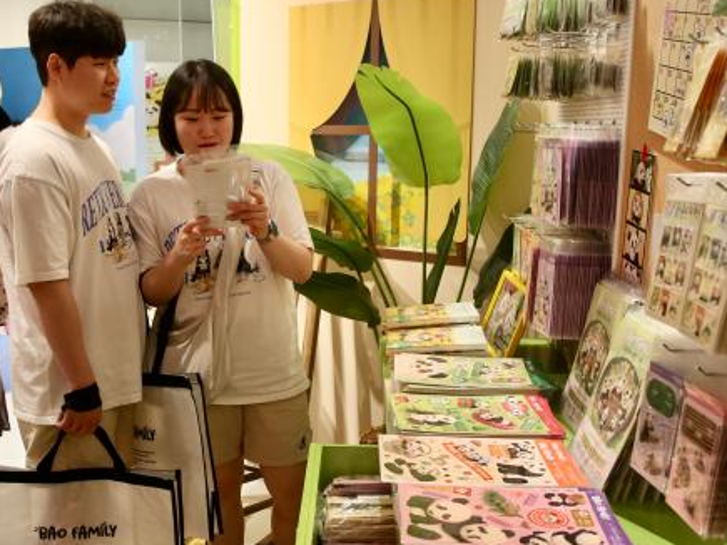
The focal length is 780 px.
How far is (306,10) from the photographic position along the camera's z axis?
11.3 feet

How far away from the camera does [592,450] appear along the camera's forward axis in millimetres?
1520

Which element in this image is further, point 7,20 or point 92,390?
point 7,20

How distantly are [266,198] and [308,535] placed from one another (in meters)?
0.97

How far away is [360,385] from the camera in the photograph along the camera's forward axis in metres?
3.54

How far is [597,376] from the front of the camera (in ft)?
5.56

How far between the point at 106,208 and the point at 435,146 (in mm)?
1255

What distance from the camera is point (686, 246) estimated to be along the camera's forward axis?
997 mm

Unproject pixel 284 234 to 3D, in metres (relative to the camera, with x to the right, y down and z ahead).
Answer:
(-0.22, -0.10, 2.16)

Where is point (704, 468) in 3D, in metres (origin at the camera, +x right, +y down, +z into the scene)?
(0.41, 0.24, 0.93)

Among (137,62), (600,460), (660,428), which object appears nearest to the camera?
(660,428)

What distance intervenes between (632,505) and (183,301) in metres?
1.22

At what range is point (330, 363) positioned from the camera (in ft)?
12.0

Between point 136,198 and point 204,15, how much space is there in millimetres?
6256

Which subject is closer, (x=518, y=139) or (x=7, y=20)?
(x=518, y=139)

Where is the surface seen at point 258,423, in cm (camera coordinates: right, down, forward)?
(-30, 43, 221)

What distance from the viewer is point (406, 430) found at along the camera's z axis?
160 centimetres

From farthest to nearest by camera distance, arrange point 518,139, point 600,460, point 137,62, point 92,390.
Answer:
point 137,62, point 518,139, point 92,390, point 600,460

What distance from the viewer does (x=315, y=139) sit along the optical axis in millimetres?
3504

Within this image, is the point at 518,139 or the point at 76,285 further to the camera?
the point at 518,139

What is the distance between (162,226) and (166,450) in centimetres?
58

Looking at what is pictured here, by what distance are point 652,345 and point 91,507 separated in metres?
1.29

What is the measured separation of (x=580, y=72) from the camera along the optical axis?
2.09m
